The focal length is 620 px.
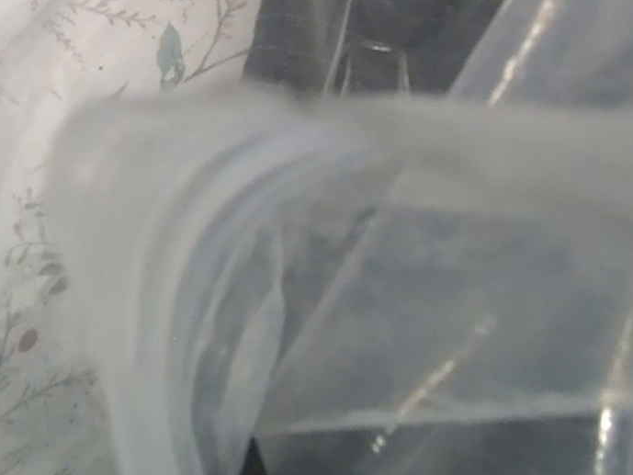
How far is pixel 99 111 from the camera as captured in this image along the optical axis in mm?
221

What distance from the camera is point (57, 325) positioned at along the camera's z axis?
0.704 ft

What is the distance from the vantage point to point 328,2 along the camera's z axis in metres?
0.222

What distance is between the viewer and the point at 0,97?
230 mm

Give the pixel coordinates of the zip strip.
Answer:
[289,137]

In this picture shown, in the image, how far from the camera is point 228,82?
8.83 inches

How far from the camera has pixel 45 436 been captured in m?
0.209

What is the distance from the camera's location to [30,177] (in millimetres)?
224

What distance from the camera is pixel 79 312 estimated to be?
21.5 centimetres
